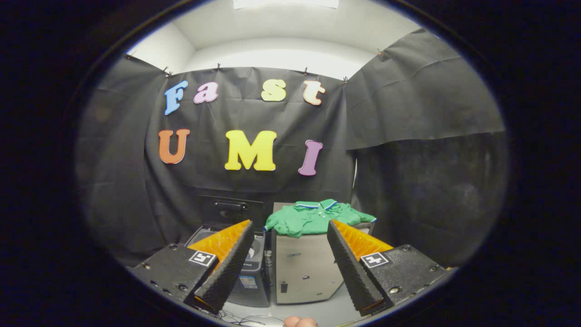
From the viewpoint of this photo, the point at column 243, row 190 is 1002 mm away.
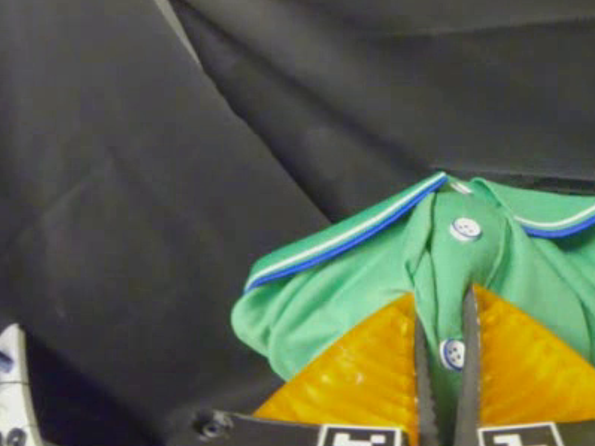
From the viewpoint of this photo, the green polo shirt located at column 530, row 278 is 136 mm away.
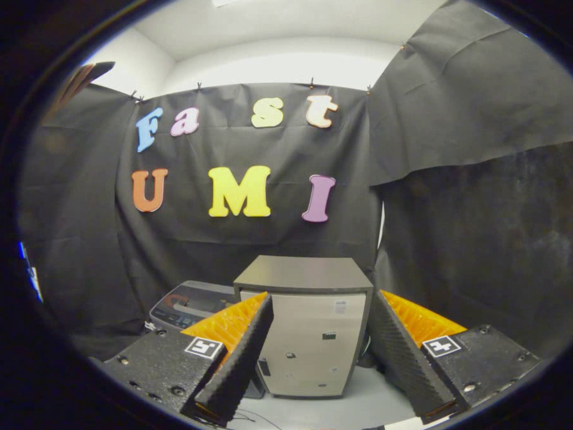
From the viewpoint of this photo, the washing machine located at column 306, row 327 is 551 mm away.
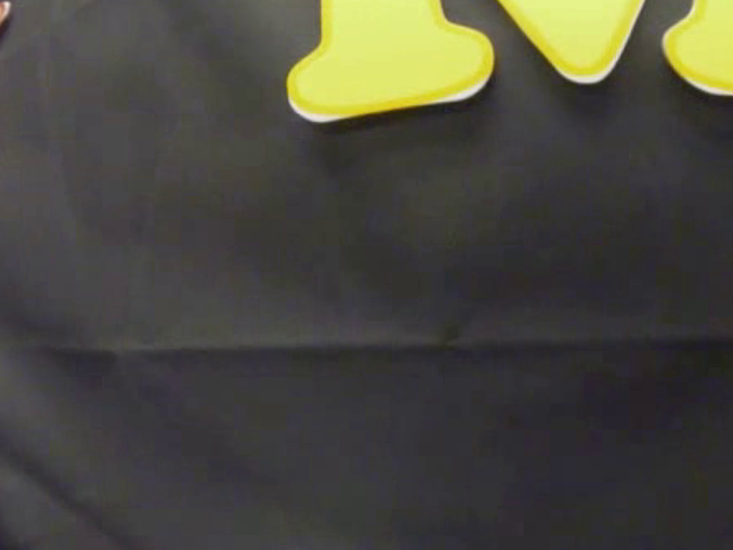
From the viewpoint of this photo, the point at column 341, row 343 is 370 mm away.
